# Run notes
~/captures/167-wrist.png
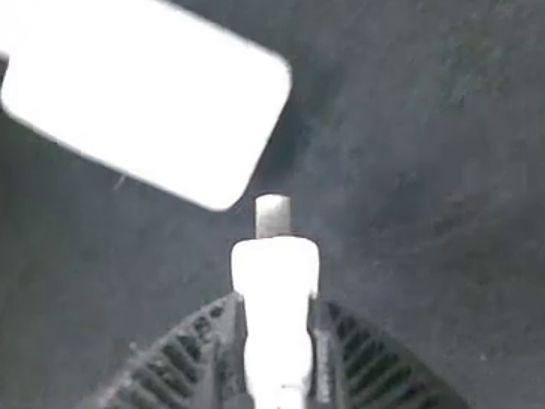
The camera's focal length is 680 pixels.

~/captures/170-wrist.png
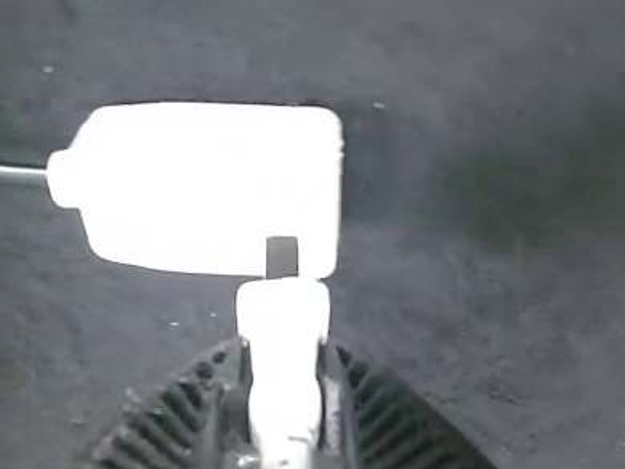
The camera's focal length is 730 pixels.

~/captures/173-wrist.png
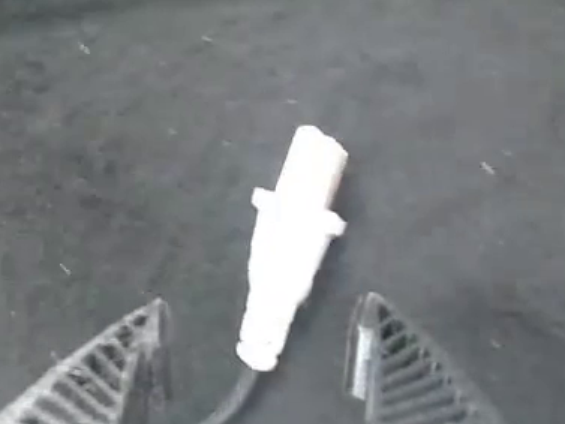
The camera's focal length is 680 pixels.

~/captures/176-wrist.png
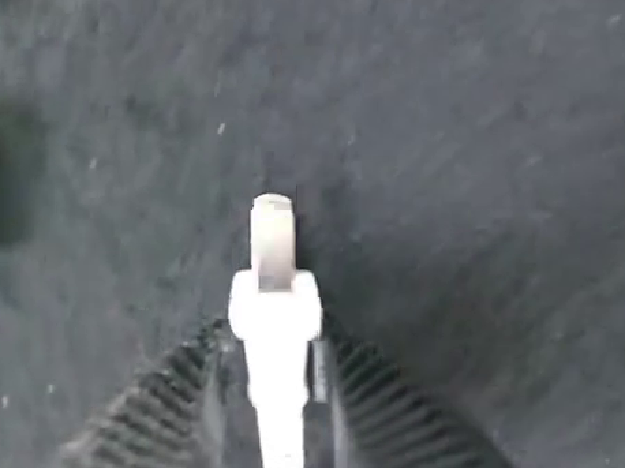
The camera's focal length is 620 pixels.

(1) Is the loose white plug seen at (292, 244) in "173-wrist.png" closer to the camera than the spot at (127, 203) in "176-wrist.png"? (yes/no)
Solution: no
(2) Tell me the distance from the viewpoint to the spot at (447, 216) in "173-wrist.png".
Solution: approximately 0.161m
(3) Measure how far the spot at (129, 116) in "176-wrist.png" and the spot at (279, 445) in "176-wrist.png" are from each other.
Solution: approximately 0.069m
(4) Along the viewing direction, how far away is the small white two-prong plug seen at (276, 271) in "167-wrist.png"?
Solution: approximately 0.126m
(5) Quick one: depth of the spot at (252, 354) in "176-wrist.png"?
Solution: approximately 0.115m
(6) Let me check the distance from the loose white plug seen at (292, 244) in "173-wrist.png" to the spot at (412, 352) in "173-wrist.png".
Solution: approximately 0.048m
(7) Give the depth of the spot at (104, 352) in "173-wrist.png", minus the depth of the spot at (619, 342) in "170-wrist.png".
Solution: -0.062m
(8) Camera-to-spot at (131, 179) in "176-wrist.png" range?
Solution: approximately 0.110m
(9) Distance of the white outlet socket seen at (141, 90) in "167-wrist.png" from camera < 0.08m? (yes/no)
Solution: no
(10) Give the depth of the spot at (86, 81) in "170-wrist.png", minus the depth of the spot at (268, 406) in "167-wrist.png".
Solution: 0.028m
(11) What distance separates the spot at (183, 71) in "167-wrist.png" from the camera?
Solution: approximately 0.129m
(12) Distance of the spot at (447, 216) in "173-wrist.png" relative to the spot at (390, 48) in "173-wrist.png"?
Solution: approximately 0.043m
